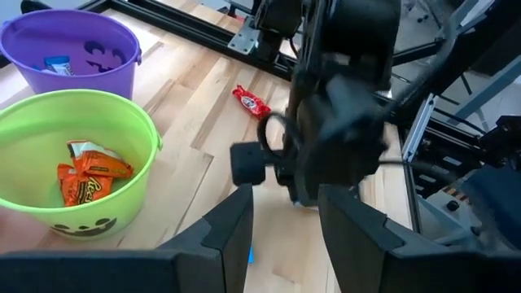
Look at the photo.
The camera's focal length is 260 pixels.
what side of the gripper is the purple cup at pixel (x=66, y=49) on, horizontally speaking, in this image?
Left
Is the green cup at pixel (x=74, y=163) over to the left of my hand? (yes/no)
Yes
To put the purple cup at pixel (x=66, y=49) at the green cup at pixel (x=74, y=163), which way in the frame must it move? Answer with up or down.
Down
Quick check: if the gripper pushes 10 centimeters straight ahead, do the fingertips go beyond the purple cup at pixel (x=66, y=49)? (yes/no)
No
